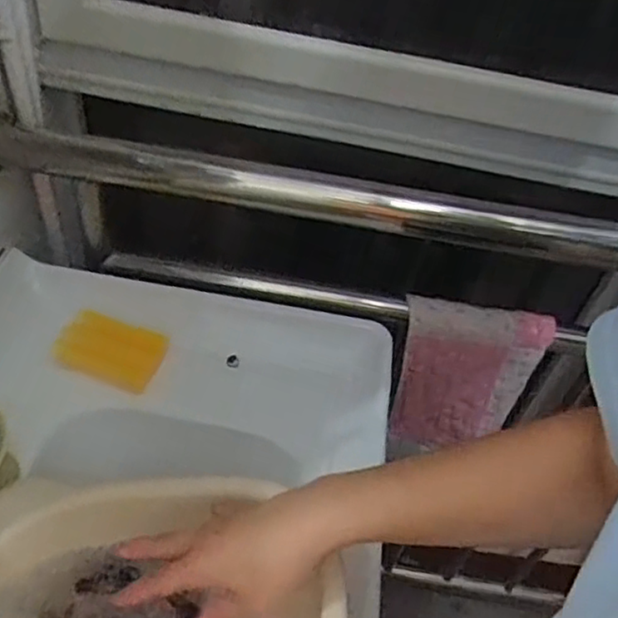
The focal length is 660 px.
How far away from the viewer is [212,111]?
74.3 centimetres

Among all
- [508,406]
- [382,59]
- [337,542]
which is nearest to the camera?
[337,542]

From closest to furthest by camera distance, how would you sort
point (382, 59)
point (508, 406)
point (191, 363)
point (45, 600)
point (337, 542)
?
point (337, 542) < point (45, 600) < point (382, 59) < point (191, 363) < point (508, 406)

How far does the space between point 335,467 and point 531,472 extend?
0.977 ft

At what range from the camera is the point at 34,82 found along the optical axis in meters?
0.718

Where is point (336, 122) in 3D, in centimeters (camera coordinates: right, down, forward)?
(3.0, -20.4, 72.2)

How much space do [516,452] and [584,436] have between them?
0.043 metres

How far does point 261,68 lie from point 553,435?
465 millimetres

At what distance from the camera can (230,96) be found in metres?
0.721

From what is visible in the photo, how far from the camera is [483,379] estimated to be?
2.710 feet

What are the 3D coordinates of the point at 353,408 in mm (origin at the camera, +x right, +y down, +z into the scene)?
(48, 109, 720)

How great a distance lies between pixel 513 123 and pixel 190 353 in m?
0.425

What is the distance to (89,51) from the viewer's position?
2.319ft

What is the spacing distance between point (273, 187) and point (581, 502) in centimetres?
42.7

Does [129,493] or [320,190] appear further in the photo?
[320,190]

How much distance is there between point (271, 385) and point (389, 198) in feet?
0.793

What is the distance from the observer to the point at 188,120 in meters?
0.764

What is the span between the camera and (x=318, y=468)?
686 mm

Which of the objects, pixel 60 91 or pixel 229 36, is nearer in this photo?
pixel 229 36

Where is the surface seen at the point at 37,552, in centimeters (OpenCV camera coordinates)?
(-23.9, 21.5, 57.7)

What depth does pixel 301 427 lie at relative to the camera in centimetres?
70.9

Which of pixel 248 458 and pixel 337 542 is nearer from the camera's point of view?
pixel 337 542

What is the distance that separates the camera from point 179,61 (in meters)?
0.694
